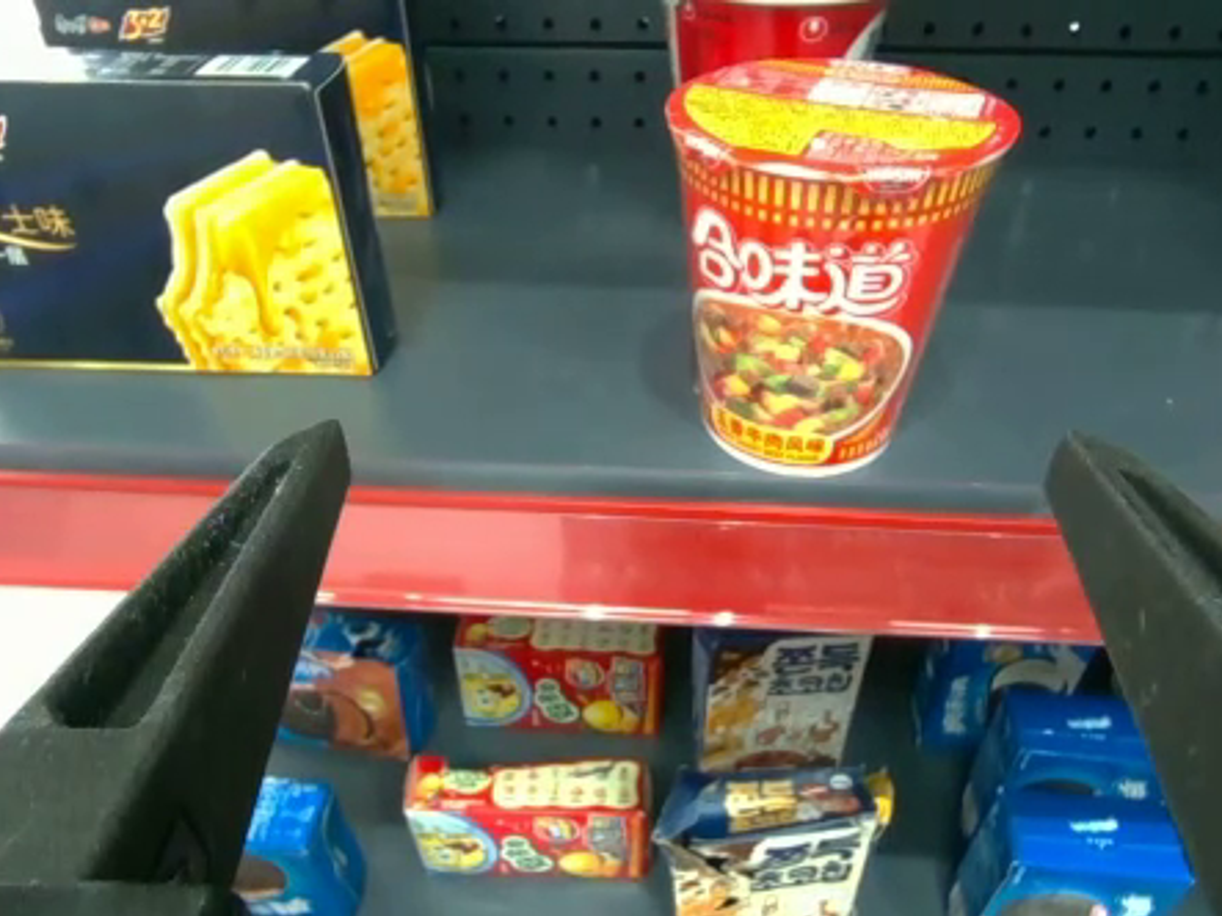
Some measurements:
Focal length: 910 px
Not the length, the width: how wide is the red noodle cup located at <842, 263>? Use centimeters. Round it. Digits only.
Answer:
8
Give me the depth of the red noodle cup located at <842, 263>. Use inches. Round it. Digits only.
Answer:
9
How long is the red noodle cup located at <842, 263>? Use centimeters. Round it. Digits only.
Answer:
12
